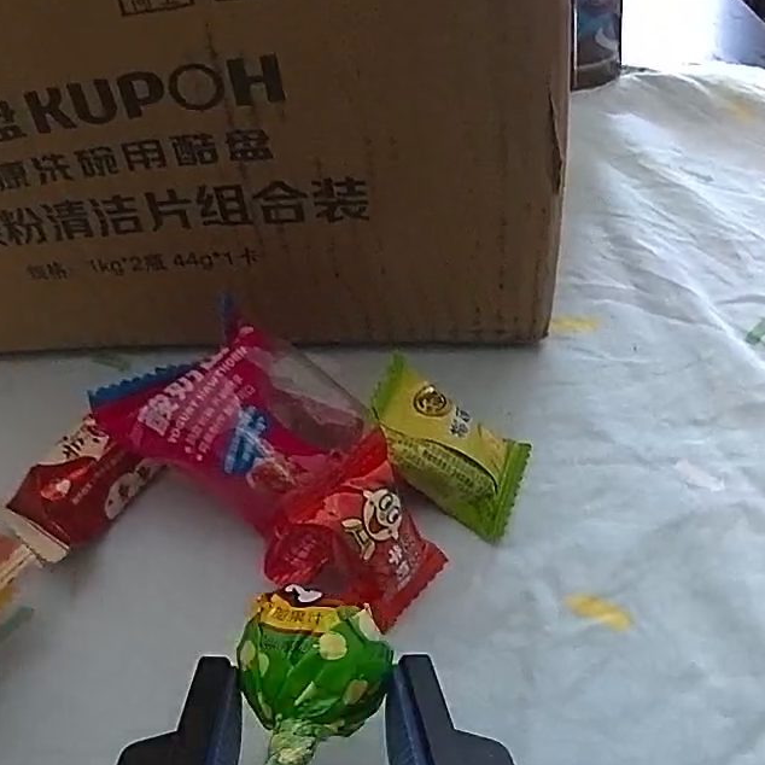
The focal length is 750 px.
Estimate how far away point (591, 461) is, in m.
0.18
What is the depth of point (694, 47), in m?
0.33
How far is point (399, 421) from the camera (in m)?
0.17
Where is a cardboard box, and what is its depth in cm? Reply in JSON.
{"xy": [264, 57], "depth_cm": 14.1}
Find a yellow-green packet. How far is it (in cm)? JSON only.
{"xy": [445, 449], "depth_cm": 16.8}
